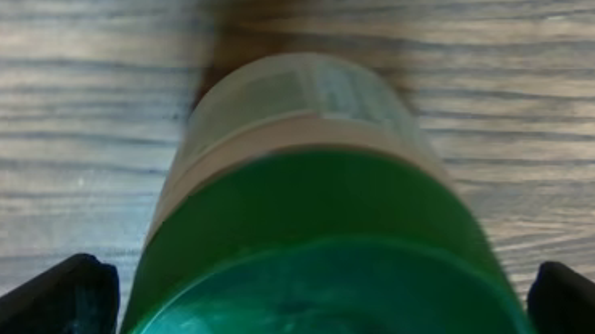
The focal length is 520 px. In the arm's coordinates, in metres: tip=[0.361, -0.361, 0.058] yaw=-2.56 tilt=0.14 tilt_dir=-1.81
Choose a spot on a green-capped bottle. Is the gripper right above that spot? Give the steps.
Green-capped bottle: at (309, 211)
Where the gripper would land: (312, 284)
Error right in the image ~ -0.003 m
Error up in the image ~ 0.023 m
Image right, in the arm's axes = (cos(yaw), sin(yaw)) = (cos(-2.56), sin(-2.56)) = (-0.836, -0.549)
Image up, in the arm's axes = (-sin(yaw), cos(yaw)) = (0.549, -0.836)
Move = error right * image right + error up * image up = -0.003 * (-0.836, -0.549) + 0.023 * (0.549, -0.836) = (0.015, -0.018) m
Target = tip + move = (0.361, -0.361) + (0.015, -0.018) = (0.376, -0.379) m
Length of the move = sqrt(0.015**2 + (-0.018)**2) = 0.023 m
Lined up (within 0.02 m)? 0.023 >= 0.02, so no
